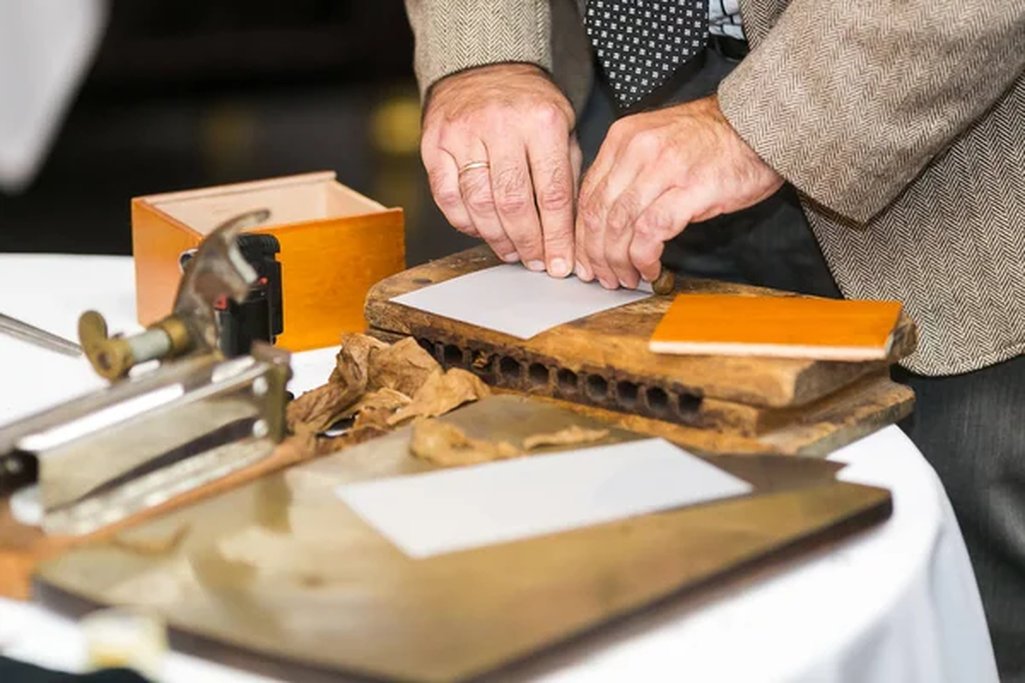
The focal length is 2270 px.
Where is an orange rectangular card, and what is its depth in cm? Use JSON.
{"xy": [778, 326], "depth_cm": 170.0}
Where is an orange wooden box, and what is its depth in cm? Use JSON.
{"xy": [306, 239], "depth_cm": 201.9}
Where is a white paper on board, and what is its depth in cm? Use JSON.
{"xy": [535, 494], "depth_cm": 153.5}
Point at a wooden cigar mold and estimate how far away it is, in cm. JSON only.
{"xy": [658, 381], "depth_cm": 168.7}
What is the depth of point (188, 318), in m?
1.624
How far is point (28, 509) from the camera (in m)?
1.519
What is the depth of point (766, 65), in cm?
188.7
